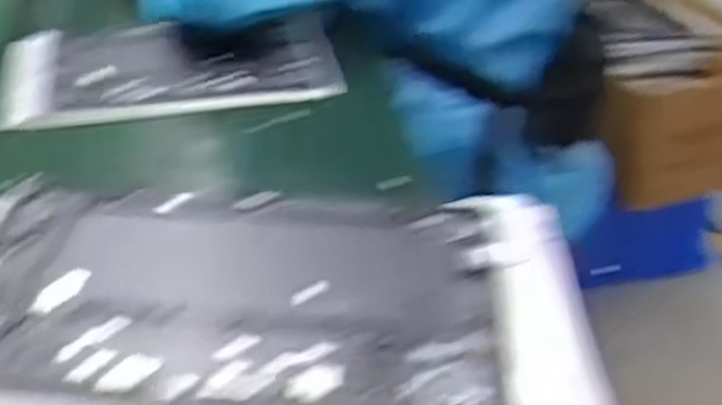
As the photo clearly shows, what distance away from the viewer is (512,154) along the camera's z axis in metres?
1.175

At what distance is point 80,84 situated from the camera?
915 mm

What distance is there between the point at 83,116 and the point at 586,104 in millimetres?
603

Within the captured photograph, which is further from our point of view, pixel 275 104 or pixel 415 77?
pixel 415 77

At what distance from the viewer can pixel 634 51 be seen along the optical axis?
62.28 inches

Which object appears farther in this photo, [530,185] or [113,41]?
[530,185]

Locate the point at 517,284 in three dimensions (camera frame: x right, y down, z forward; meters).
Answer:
(0.072, 0.038, 0.456)

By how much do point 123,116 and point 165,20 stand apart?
184 mm

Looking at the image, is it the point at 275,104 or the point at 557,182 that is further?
the point at 557,182

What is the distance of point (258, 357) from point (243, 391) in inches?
0.92

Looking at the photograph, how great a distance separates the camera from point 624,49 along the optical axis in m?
1.602

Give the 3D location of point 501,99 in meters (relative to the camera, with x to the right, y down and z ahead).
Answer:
(0.163, -0.120, 1.155)

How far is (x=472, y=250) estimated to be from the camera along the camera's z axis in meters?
0.492

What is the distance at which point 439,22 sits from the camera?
107.2 centimetres

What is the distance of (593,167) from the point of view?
123.7 centimetres

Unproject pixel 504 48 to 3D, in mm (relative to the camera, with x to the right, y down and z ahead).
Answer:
(163, -175, 1129)

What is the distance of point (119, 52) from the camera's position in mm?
959

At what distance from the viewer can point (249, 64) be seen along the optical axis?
94.0 cm

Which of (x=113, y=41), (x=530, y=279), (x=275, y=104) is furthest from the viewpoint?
(x=113, y=41)

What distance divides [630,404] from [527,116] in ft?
4.134

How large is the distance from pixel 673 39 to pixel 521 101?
499 millimetres

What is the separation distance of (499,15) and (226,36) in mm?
305

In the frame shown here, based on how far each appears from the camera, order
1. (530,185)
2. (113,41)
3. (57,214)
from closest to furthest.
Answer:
(57,214), (113,41), (530,185)
